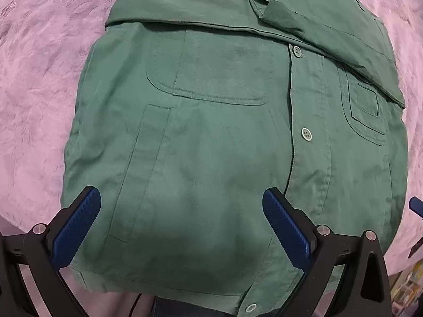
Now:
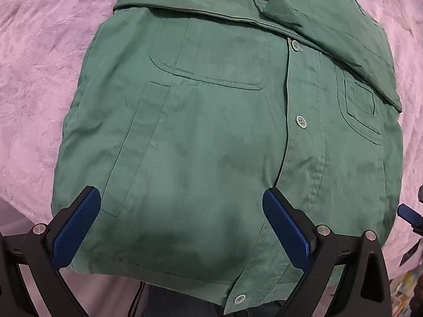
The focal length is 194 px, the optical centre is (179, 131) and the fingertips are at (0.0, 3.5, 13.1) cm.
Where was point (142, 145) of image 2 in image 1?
[146, 171]
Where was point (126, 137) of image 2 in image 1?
[129, 164]
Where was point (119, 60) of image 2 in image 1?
[115, 83]
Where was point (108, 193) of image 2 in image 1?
[116, 221]
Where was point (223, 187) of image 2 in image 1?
[230, 208]
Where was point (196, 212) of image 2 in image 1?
[205, 233]
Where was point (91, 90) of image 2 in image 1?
[90, 117]
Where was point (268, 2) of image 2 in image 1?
[266, 8]
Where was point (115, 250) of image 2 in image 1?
[127, 272]
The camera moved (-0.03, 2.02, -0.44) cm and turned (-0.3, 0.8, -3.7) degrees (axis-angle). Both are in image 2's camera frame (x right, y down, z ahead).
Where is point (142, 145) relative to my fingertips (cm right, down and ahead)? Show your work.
Match in image 1: (146, 171)
Lens distortion: small
Corrected for the turn = (146, 171) rotated by (0.3, -0.8, 3.7) degrees = (141, 168)
Disparity in y = 168 - 145 = 23 px
Pixels from centre = 168 - 131 = 37 px
Depth = (focal length · move down - pixels from centre · move ahead) / disparity = (194 · 2.02 - 37 · (-0.44)) / 23 = (391.88 - (-16.28)) / 23 = 408.16 / 23 = 17.7 cm
Right of the camera = (x - centre x) · depth / focal length = (142 - 179) · 17.7 / 194 = -3.4 cm
Down from the camera = (y - centre y) · depth / focal length = (145 - 131) · 17.7 / 194 = 1.3 cm
From the fingertips = (right, down, depth) - fingertips = (-3.4, 1.3, 17.7) - (0.0, 3.5, 13.1) = (-3.4, -2.2, 4.6) cm
Would the fingertips close on that exact spot? no
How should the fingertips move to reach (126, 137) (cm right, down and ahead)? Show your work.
Match in image 1: (129, 164)
Lens distortion: small
Corrected for the turn = (129, 164) rotated by (0.3, -0.8, 3.7) degrees = (124, 160)
Disparity in y = 160 - 137 = 23 px
Pixels from centre = 160 - 131 = 29 px
Depth = (focal length · move down - pixels from centre · move ahead) / disparity = (194 · 2.02 - 29 · (-0.44)) / 23 = (391.88 - (-12.76)) / 23 = 404.64 / 23 = 17.6 cm
Right of the camera = (x - centre x) · depth / focal length = (126 - 179) · 17.6 / 194 = -4.8 cm
Down from the camera = (y - centre y) · depth / focal length = (137 - 131) · 17.6 / 194 = 0.5 cm
From the fingertips = (right, down, depth) - fingertips = (-4.8, 0.5, 17.6) - (0.0, 3.5, 13.1) = (-4.8, -3.0, 4.5) cm
Would the fingertips close on that exact spot? no
